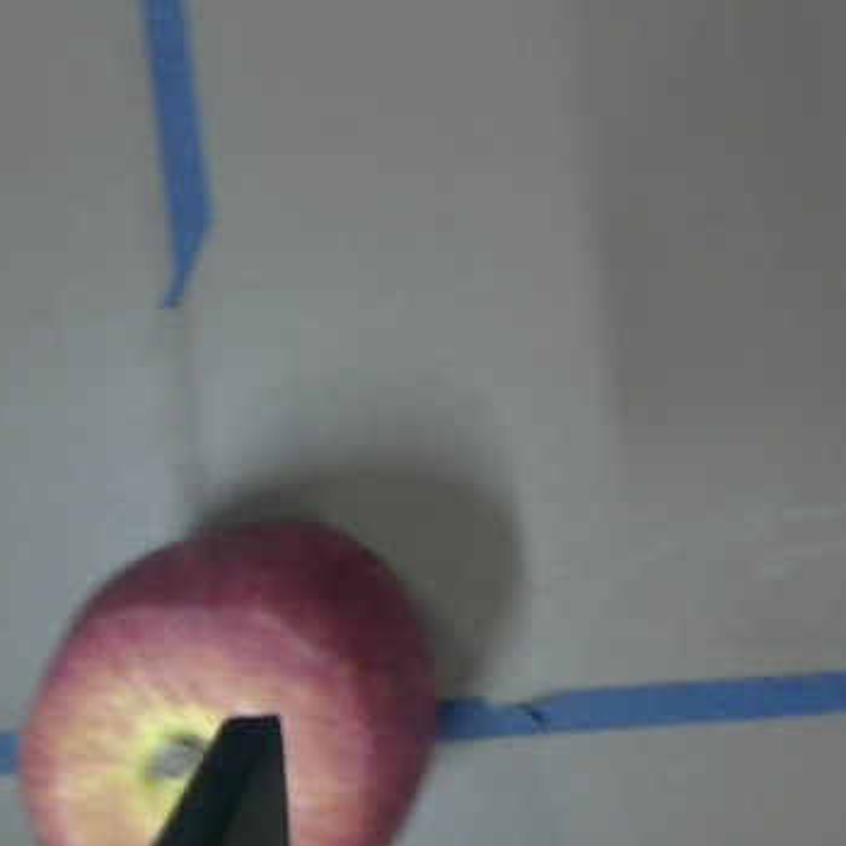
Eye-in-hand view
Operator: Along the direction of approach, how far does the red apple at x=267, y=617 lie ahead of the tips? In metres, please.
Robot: 0.040 metres
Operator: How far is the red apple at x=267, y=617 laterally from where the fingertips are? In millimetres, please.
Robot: Left: 60 millimetres
